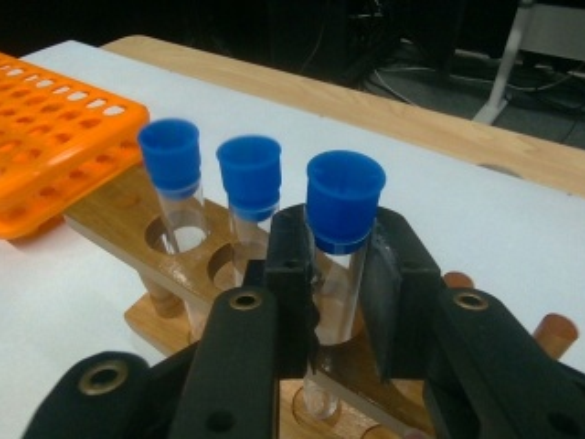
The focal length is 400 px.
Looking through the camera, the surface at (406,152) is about 312 millimeters away.
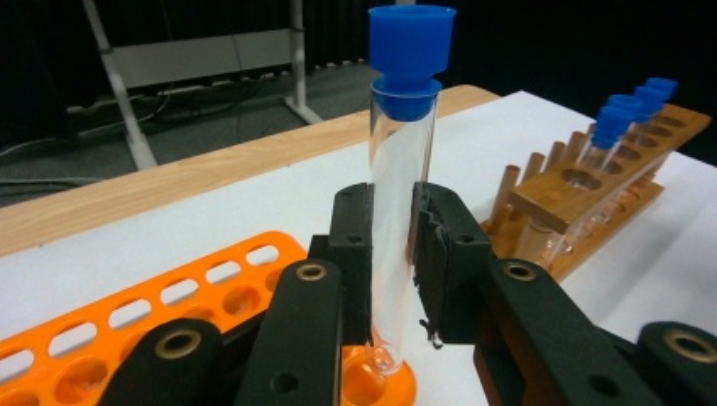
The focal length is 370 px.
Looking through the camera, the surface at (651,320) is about 242 millimeters away.
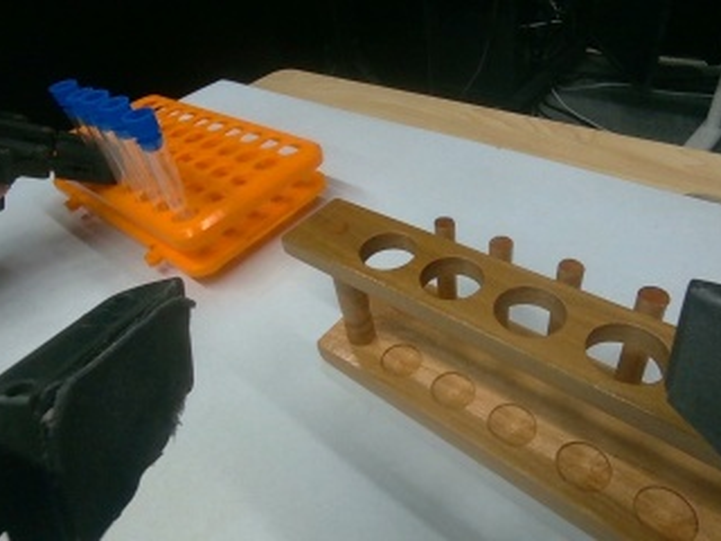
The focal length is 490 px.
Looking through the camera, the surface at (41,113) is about 1000 millimeters away.
